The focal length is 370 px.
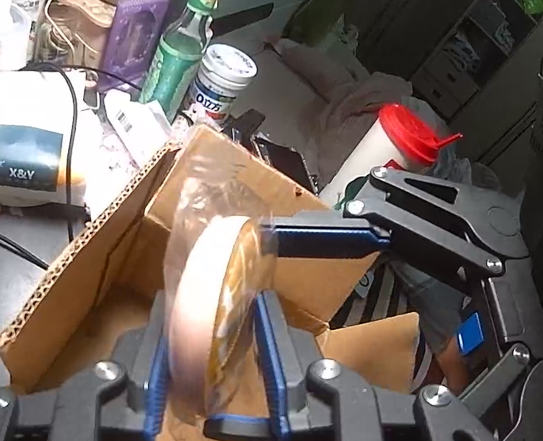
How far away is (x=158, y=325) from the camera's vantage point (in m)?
0.10

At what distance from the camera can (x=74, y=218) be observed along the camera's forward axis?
1.042 feet

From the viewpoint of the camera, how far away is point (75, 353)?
249 mm

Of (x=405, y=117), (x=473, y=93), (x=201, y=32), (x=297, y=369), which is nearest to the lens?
(x=297, y=369)

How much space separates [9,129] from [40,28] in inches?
7.30

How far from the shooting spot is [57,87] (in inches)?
10.70

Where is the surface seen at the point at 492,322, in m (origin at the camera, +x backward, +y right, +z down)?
(-0.120, 0.086, 0.039)

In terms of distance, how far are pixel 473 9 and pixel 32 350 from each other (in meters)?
2.82

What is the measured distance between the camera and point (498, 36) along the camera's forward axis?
2025 millimetres

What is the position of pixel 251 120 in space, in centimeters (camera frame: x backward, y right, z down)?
(-51.5, -2.7, -14.3)

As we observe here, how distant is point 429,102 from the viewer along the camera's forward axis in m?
2.54

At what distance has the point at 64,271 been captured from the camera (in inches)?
4.84

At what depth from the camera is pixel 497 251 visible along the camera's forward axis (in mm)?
133

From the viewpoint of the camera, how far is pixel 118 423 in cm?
6.5

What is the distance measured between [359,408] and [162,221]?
0.19 m

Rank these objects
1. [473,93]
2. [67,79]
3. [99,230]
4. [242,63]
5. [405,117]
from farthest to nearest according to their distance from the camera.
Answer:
[473,93] → [242,63] → [405,117] → [67,79] → [99,230]

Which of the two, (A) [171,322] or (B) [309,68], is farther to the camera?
(B) [309,68]

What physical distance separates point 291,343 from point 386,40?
8.806 ft

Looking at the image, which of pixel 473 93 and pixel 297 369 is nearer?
pixel 297 369

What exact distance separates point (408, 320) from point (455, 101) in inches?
108.61

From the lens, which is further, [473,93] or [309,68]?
[473,93]

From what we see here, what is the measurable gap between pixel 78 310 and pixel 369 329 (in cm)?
19.1

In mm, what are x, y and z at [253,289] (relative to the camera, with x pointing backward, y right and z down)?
(-117, -5, 22)
